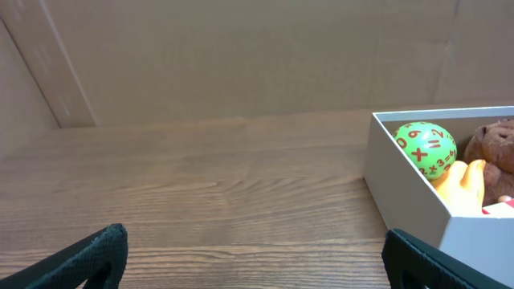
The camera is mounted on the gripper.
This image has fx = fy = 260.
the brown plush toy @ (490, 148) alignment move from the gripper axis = 24.9 cm right; 5.2 cm down
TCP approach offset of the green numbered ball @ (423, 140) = 17.2 cm
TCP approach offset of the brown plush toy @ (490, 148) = 17.7 cm
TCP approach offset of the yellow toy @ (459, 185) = 15.0 cm
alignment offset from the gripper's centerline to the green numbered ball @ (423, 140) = 17.1 cm right; 4.0 cm down
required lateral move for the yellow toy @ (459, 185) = right
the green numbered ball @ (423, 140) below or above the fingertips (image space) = above
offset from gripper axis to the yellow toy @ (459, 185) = 20.7 cm right; 8.1 cm down
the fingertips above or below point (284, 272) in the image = above
